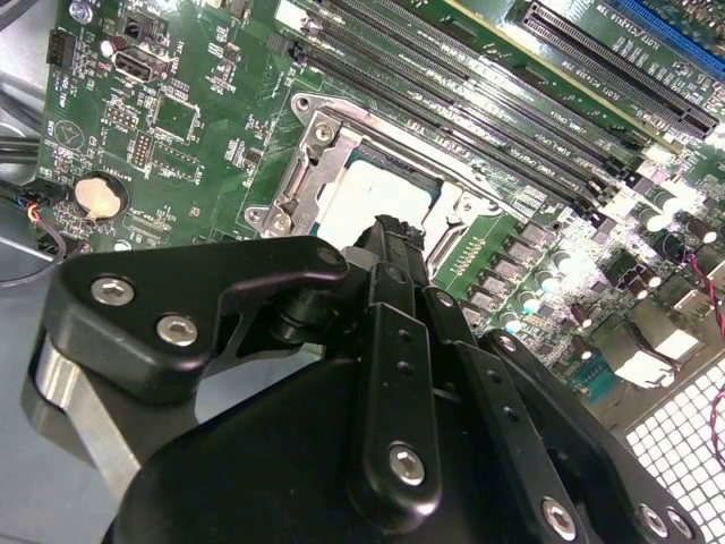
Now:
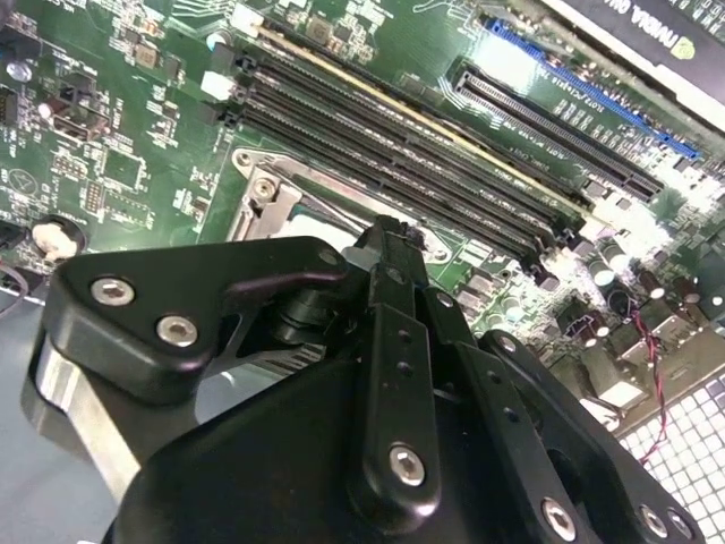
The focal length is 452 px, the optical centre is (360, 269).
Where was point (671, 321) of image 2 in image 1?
[723, 266]
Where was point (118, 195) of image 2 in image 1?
[168, 147]
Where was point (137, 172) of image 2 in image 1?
[191, 121]
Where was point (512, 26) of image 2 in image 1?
out of view
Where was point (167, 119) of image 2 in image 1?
[227, 62]
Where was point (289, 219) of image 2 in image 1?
[346, 166]
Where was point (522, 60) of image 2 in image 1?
out of view
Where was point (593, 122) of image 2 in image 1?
[648, 61]
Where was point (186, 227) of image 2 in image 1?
[236, 181]
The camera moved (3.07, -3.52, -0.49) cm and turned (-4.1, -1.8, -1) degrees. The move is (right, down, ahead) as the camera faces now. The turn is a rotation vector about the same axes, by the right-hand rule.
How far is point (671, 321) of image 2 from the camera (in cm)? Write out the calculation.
In image 1: (723, 266)
Lens distortion: small
Without the rotation = (723, 266) rotated by (4.1, 1.8, 1) degrees = (748, 240)
Disparity in y = 240 - 321 = -81 px
Pixels from centre = 240 - 269 = -29 px
Depth = (focal length * move down - pixels from centre * move ahead) / disparity = (452 * (-3.52) - (-29) * (-0.49)) / (-81) = (-1591.04 - 14.21) / (-81) = -1605.25 / (-81) = 19.8 cm
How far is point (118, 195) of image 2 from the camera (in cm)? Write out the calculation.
In image 1: (168, 147)
Lens distortion: small
Without the rotation = (168, 147) rotated by (4.1, 1.8, 1) degrees = (183, 110)
Disparity in y = 110 - 195 = -85 px
Pixels from centre = 110 - 269 = -159 px
Depth = (focal length * move down - pixels from centre * move ahead) / disparity = (452 * (-3.52) - (-159) * (-0.49)) / (-85) = (-1591.04 - 77.91) / (-85) = -1668.95 / (-85) = 19.6 cm
